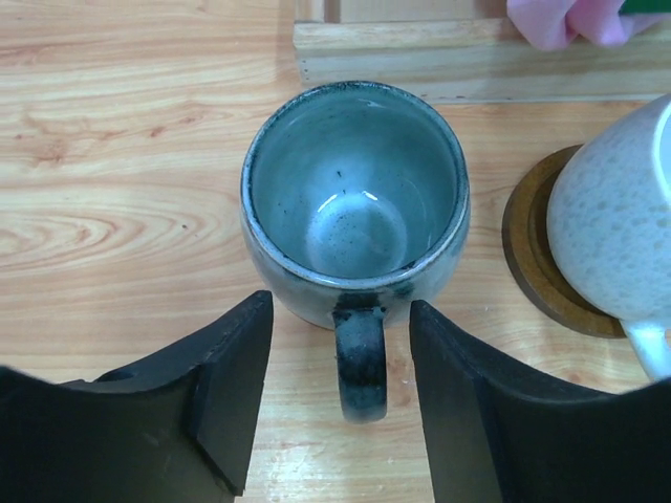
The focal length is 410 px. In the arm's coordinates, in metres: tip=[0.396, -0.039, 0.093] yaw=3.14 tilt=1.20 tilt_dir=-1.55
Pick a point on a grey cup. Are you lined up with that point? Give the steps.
Grey cup: pixel (351, 200)
Where the gripper would land if lowered straight down: (339, 306)
Gap right in the image: about 0.002 m
Gap up in the image: about 0.066 m
Image right, in the arm's axes = (cos(yaw), sin(yaw)) = (cos(3.14), sin(3.14)) = (-1.000, 0.002)
Image up, in the arm's axes = (-sin(yaw), cos(yaw)) = (-0.002, -1.000)
Move = gap right * image right + gap up * image up = 0.002 * (-1.000, 0.002) + 0.066 * (-0.002, -1.000) = (-0.002, -0.066) m
Target = tip + move = (0.396, -0.039) + (-0.002, -0.066) = (0.394, -0.105) m
Length of the move = sqrt((-0.002)^2 + (-0.066)^2) = 0.066 m
Lined up (within 0.02 m)? 0.066 >= 0.02, so no
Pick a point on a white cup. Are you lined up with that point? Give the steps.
White cup: pixel (613, 220)
Where the gripper would land if lowered straight down: (339, 306)
Gap right in the image: about 0.104 m
Gap up in the image: about 0.033 m
Image right, in the arm's axes = (cos(yaw), sin(yaw)) = (cos(3.14), sin(3.14)) = (-1.000, 0.002)
Image up, in the arm's axes = (-sin(yaw), cos(yaw)) = (-0.002, -1.000)
Move = gap right * image right + gap up * image up = 0.104 * (-1.000, 0.002) + 0.033 * (-0.002, -1.000) = (-0.104, -0.033) m
Target = tip + move = (0.396, -0.039) + (-0.104, -0.033) = (0.292, -0.072) m
Length of the move = sqrt((-0.104)^2 + (-0.033)^2) = 0.109 m
Lined up (within 0.02 m)? 0.109 >= 0.02, so no
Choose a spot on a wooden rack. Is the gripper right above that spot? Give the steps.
Wooden rack: pixel (451, 58)
Where the gripper would land if lowered straight down: (339, 306)
Gap right in the image: about 0.055 m
Gap up in the image: about 0.139 m
Image right, in the arm's axes = (cos(yaw), sin(yaw)) = (cos(3.14), sin(3.14)) = (-1.000, 0.002)
Image up, in the arm's axes = (-sin(yaw), cos(yaw)) = (-0.002, -1.000)
Move = gap right * image right + gap up * image up = 0.055 * (-1.000, 0.002) + 0.139 * (-0.002, -1.000) = (-0.055, -0.139) m
Target = tip + move = (0.396, -0.039) + (-0.055, -0.139) = (0.341, -0.178) m
Length of the move = sqrt((-0.055)^2 + (-0.139)^2) = 0.149 m
Lined up (within 0.02 m)? 0.149 >= 0.02, so no
